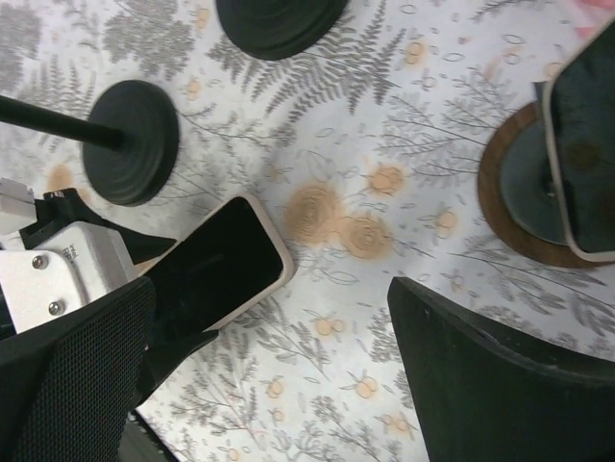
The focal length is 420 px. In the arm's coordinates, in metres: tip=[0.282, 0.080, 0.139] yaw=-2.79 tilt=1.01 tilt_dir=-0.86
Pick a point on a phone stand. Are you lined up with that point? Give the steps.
Phone stand: at (272, 28)
Spot straight below the gripper: (378, 272)
Gap right in the picture ≈ -0.067 m
Gap up in the picture ≈ 0.172 m
Picture right, in the arm's axes = (cos(yaw), sin(yaw)) = (cos(-2.79), sin(-2.79)) = (-0.939, -0.344)
Picture up, in the arm's axes = (-sin(yaw), cos(yaw)) = (0.344, -0.939)
Move = gap right × picture right + gap up × picture up = -0.067 × (-0.939, -0.344) + 0.172 × (0.344, -0.939) = (0.122, -0.138) m
Goal = tip + move = (0.282, 0.080) + (0.122, -0.138) = (0.404, -0.058) m
Length of the move = √(0.122² + (-0.138)²) = 0.184 m
Lined up (within 0.02 m)? 0.184 ≥ 0.02, so no
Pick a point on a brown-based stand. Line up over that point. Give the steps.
Brown-based stand: at (552, 254)
Spot straight below the gripper: (378, 272)
Gap right in the picture ≈ 0.095 m
Gap up in the picture ≈ 0.011 m
Picture right, in the arm's axes = (cos(yaw), sin(yaw)) = (cos(-2.79), sin(-2.79)) = (-0.939, -0.344)
Picture up, in the arm's axes = (-sin(yaw), cos(yaw)) = (0.344, -0.939)
Move = gap right × picture right + gap up × picture up = 0.095 × (-0.939, -0.344) + 0.011 × (0.344, -0.939) = (-0.085, -0.043) m
Goal = tip + move = (0.282, 0.080) + (-0.085, -0.043) = (0.197, 0.037) m
Length of the move = √((-0.085)² + (-0.043)²) = 0.095 m
Lined up already (within 0.02 m)? 0.095 ≥ 0.02, so no
